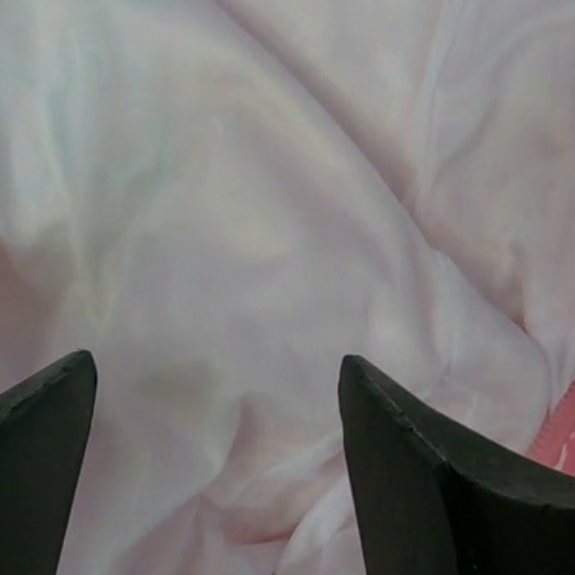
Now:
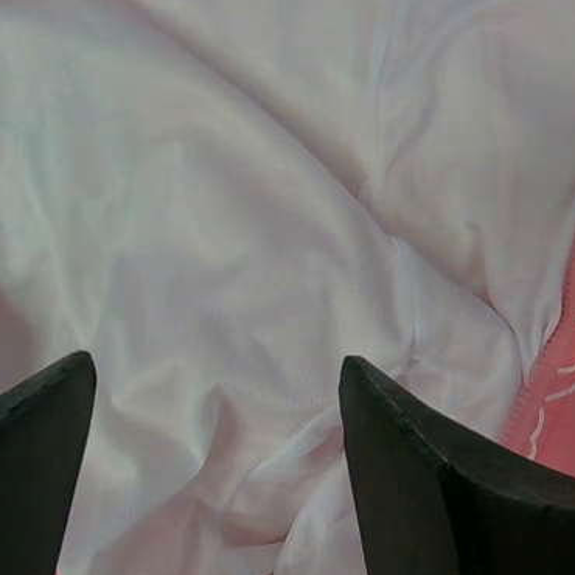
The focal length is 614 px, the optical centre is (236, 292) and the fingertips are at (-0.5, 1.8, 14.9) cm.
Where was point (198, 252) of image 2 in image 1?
[231, 241]
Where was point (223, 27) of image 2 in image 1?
[272, 2]
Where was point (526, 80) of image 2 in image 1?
out of view
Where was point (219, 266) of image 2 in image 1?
[254, 260]
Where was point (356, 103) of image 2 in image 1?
[410, 102]
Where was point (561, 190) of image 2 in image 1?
out of view
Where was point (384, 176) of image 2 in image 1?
[431, 184]
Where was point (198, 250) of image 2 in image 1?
[231, 240]
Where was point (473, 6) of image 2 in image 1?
[549, 14]
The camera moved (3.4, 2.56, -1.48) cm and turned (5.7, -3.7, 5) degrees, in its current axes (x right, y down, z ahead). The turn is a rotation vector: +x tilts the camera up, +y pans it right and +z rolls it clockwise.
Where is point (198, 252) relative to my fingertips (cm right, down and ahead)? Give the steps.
In image 1: (231, 241)
Lens distortion: small
Without the rotation = (231, 241) rotated by (-5.7, 3.7, -5) degrees = (269, 301)
Disparity in x = 269 - 198 = 71 px
Pixels from centre = 269 - 236 = 33 px
Depth = (focal length × move right - pixels from centre × move ahead) / disparity = (614 × 3.4 - 33 × (-1.48)) / 71 = (2087.6 - (-48.84)) / 71 = 2136.44 / 71 = 30.1 cm
Right of the camera = (x - centre x) × depth / focal length = (198 - 236) × 30.1 / 614 = -1.9 cm
Down from the camera = (y - centre y) × depth / focal length = (252 - 292) × 30.1 / 614 = -2.0 cm
From the fingertips = (right, down, depth) - fingertips = (-1.9, -2.0, 30.1) - (-0.5, 1.8, 14.9) = (-1.4, -3.8, 15.2) cm
Between the fingers? no
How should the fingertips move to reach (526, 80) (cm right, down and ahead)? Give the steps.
In image 1: out of view, so can't triangulate
Depth ≈ 28.0 cm
Right of the camera ≈ 13.4 cm
Down from the camera ≈ -9.8 cm
From the fingertips = (right, down, depth) - fingertips = (13.4, -9.8, 28.0) - (-0.5, 1.8, 14.9) = (13.9, -11.6, 13.1) cm
Between the fingers? no
